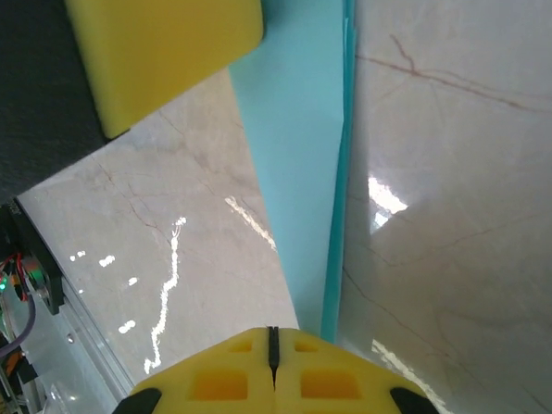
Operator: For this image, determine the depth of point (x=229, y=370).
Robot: 7.0 centimetres.
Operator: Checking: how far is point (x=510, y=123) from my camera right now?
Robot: 5.8 centimetres.
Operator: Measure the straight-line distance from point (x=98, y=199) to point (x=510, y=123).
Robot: 18.6 centimetres.
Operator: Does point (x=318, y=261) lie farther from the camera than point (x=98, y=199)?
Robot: No.
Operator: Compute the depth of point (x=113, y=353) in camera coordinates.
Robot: 26.3 centimetres.
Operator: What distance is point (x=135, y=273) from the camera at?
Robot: 18.6 centimetres.
